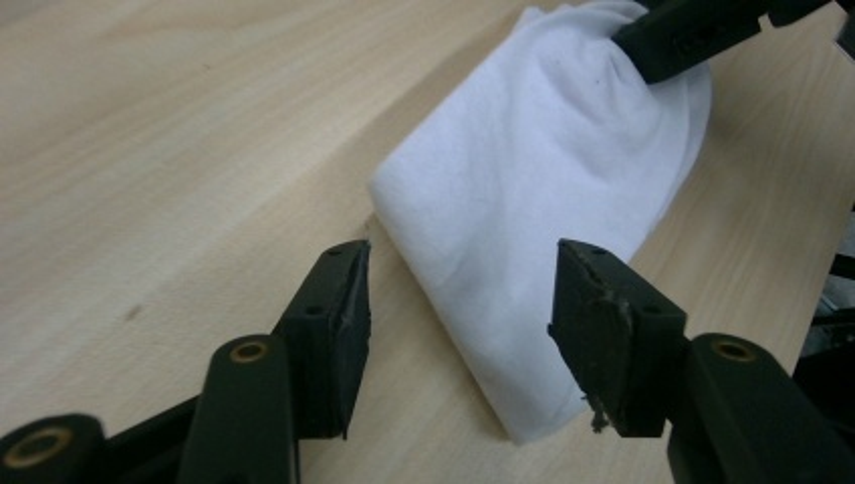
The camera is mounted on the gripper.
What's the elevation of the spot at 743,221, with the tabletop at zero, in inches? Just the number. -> 0
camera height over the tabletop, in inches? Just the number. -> 5
